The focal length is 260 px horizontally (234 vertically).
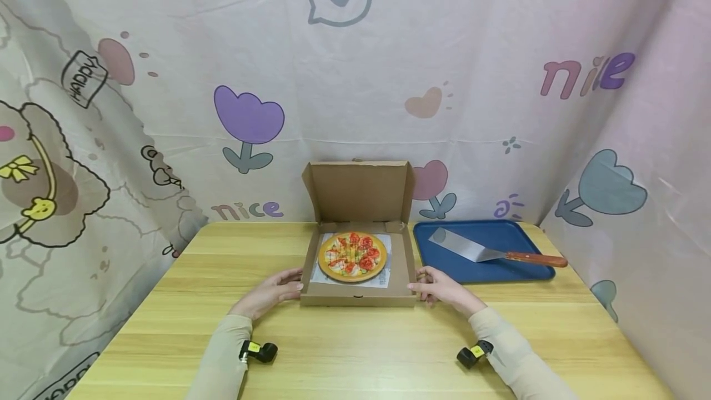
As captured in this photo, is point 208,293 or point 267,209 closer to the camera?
point 208,293

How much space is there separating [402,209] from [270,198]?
0.368m

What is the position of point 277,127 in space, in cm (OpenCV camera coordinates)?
(-18.8, -17.5, 56.6)

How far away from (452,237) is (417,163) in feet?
1.068

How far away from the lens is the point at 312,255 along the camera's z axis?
2.076ft

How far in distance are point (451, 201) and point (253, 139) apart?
543 millimetres

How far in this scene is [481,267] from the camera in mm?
641

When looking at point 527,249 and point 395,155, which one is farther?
point 527,249

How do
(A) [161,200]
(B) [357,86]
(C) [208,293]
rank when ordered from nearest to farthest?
(B) [357,86] → (C) [208,293] → (A) [161,200]

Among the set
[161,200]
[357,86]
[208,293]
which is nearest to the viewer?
[357,86]

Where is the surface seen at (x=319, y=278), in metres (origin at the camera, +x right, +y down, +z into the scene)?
(-0.102, 0.209, 0.610)

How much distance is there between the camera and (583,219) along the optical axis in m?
0.593

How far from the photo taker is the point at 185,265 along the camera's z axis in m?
0.639

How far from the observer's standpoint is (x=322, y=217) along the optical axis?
0.763m

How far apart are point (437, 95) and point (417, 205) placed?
327 millimetres

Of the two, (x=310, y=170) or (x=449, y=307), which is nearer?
(x=449, y=307)

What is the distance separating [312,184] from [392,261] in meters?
0.298

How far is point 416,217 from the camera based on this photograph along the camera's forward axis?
76.7 cm

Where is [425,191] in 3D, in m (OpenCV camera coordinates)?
(0.171, -0.021, 0.701)

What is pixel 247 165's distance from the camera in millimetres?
633

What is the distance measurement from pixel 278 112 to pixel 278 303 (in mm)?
453

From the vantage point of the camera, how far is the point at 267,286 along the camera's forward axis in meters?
0.524

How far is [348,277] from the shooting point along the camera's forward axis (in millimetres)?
603
